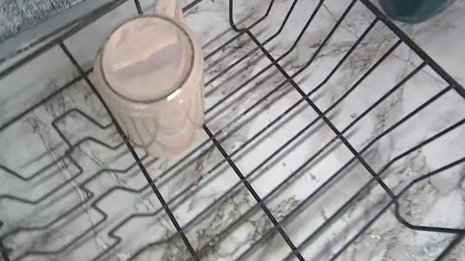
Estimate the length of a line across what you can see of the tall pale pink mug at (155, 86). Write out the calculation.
Actual size ≈ 7.8 cm
Endpoints: (112, 114), (202, 57)
Size in the image = √((202 - 112)² + (114 - 57)²) = 107 px
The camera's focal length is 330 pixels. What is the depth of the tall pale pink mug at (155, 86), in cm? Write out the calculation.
Distance from the camera = focal length × actual size / size in the image = 330 × 7.8 / 107 = 24.1 cm
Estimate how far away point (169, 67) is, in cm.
23.6
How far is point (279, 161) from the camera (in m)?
0.351
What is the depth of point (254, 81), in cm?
38.2
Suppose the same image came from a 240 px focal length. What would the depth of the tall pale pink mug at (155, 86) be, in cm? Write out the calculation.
Distance from the camera = focal length × actual size / size in the image = 240 × 7.8 / 107 = 17.5 cm
